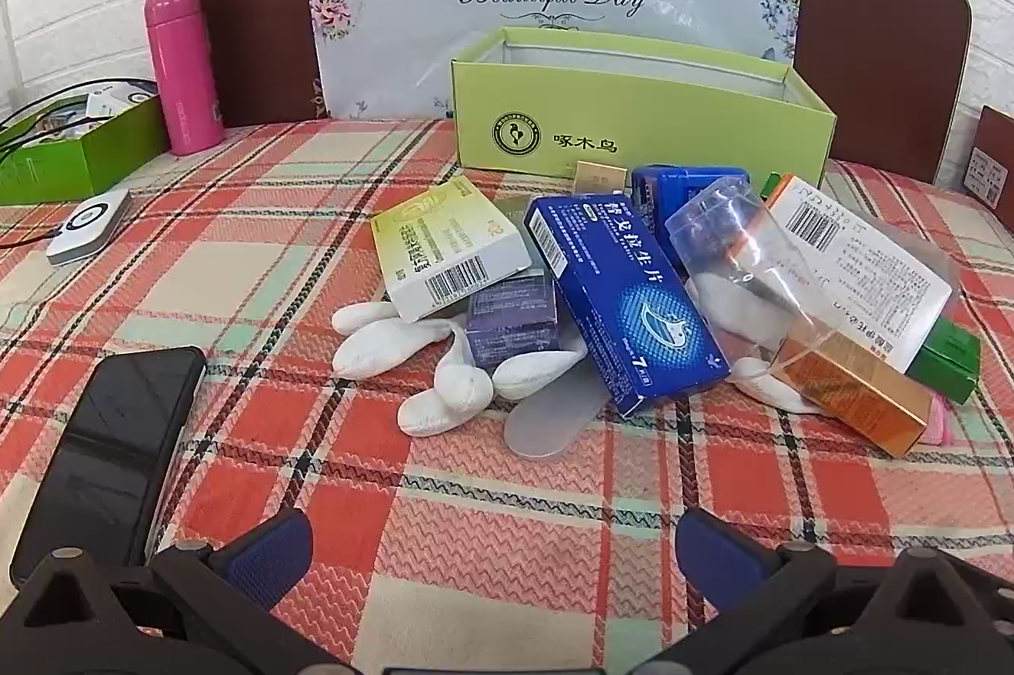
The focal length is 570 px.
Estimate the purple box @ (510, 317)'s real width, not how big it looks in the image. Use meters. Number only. 0.040
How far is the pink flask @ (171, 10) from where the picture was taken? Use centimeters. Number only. 42.2
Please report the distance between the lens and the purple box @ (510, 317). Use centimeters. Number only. 24.3
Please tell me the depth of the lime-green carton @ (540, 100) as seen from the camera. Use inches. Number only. 14.5
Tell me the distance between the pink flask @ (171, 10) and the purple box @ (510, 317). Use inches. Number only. 20.2
